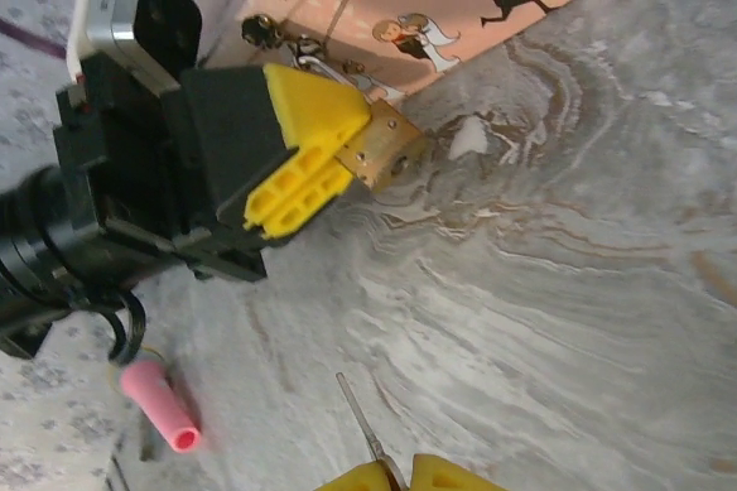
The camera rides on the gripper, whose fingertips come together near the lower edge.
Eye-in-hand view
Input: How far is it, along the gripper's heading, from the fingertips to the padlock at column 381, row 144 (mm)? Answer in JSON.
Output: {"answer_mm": 127}
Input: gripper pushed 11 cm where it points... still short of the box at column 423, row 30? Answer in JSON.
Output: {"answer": true}
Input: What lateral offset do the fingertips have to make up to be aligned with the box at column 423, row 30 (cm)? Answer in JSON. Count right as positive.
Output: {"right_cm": 1.2}
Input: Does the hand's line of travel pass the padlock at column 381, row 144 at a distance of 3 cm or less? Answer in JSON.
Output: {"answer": false}
